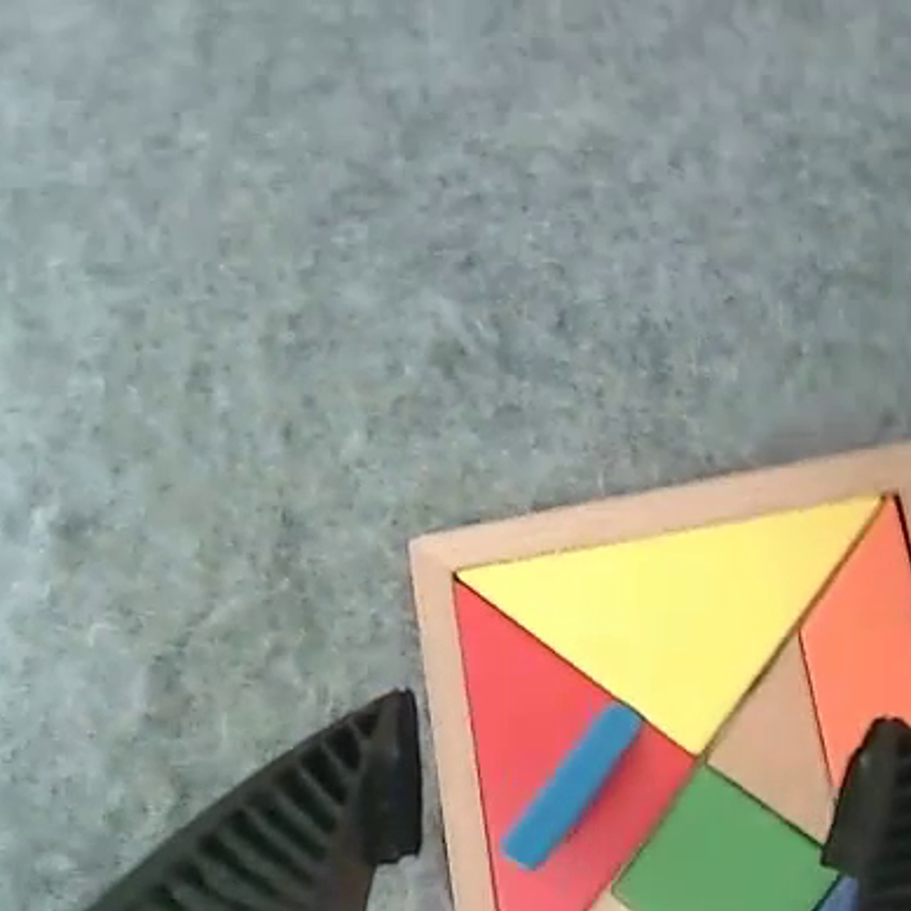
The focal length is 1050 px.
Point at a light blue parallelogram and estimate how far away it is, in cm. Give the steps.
Pixel: (570, 785)
Edge pixels: (515, 861), (631, 712)
Size in the image = √((631 - 515)² + (861 - 712)²) = 189 px
True size ≈ 4.4 cm
Distance = focal length · true size / size in the image = 1050 · 4.4 / 189 = 24.4 cm
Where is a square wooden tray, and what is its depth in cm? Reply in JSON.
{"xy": [448, 769], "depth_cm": 25.4}
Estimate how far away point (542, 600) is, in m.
0.250
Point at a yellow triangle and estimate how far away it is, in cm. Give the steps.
Pixel: (680, 610)
Edge pixels: (667, 533), (706, 745)
Size in the image = √((706 - 667)² + (745 - 533)²) = 216 px
True size ≈ 4.9 cm
Distance = focal length · true size / size in the image = 1050 · 4.9 / 216 = 23.8 cm
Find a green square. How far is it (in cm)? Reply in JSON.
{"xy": [724, 881], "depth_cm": 23.2}
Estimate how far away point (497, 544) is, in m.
0.254
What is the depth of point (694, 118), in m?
0.259
